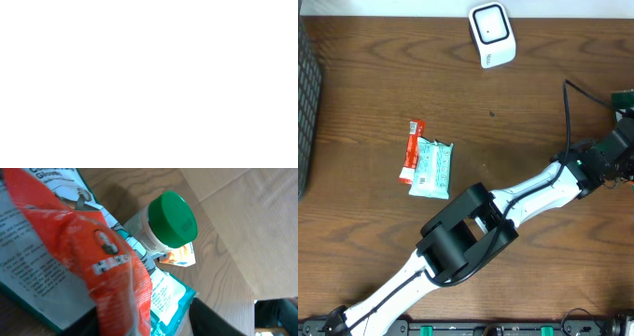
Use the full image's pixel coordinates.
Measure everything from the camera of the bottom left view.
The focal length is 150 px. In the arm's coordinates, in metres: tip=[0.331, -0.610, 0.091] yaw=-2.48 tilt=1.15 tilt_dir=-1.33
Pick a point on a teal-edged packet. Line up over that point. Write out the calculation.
Teal-edged packet: pixel (172, 298)
Where the gripper would land: (89, 318)
Offset right in the picture ~ 0.089 m
Offset up in the picture ~ 0.028 m
Picture right, in the arm's axes = (cos(yaw), sin(yaw)) = (cos(-2.48), sin(-2.48)) = (-0.789, -0.614)
Picture up, in the arm's axes = (-sin(yaw), cos(yaw)) = (0.614, -0.789)
Move = offset right * picture right + offset up * picture up = 0.089 * (-0.789, -0.614) + 0.028 * (0.614, -0.789) = (-0.053, -0.077) m
Goal = tip + move = (0.331, -0.610) + (-0.053, -0.077) = (0.278, -0.687) m
Distance to move = sqrt((-0.053)**2 + (-0.077)**2) = 0.093 m
Lined up before the move (within 0.02 m)? 0.093 >= 0.02, so no
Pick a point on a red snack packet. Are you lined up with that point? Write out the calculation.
Red snack packet: pixel (107, 262)
Where the gripper would land: (89, 318)
Offset right in the picture ~ -0.036 m (as if seen from straight overhead; perspective puts the point's pixel right of the landing spot)
Offset up in the picture ~ 0.016 m
Picture right, in the arm's axes = (cos(yaw), sin(yaw)) = (cos(-2.48), sin(-2.48)) = (-0.789, -0.614)
Picture up, in the arm's axes = (-sin(yaw), cos(yaw)) = (0.614, -0.789)
Move = offset right * picture right + offset up * picture up = -0.036 * (-0.789, -0.614) + 0.016 * (0.614, -0.789) = (0.038, 0.009) m
Goal = tip + move = (0.331, -0.610) + (0.038, 0.009) = (0.369, -0.601) m
Distance to move = sqrt(0.038**2 + 0.009**2) = 0.039 m
Lined up (within 0.02 m)? 0.039 >= 0.02, so no
